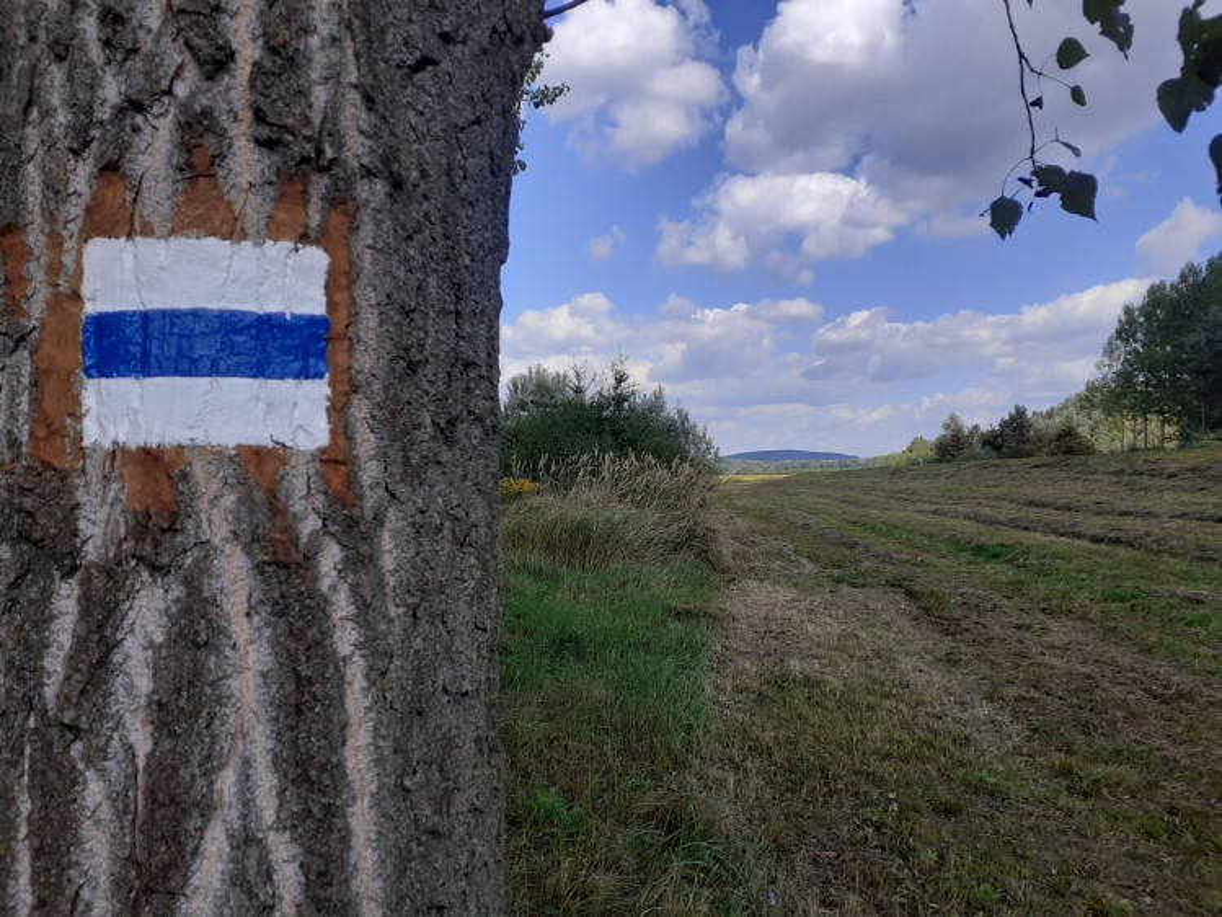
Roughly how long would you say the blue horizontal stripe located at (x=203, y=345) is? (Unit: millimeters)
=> Roughly 129 mm.
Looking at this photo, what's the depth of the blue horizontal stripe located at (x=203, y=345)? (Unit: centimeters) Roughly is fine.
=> Close to 56 cm.
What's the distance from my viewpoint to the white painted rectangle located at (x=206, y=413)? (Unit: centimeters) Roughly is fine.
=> 55 cm or so.
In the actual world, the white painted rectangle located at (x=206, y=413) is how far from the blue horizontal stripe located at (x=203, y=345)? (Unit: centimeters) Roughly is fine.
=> 4 cm or so.
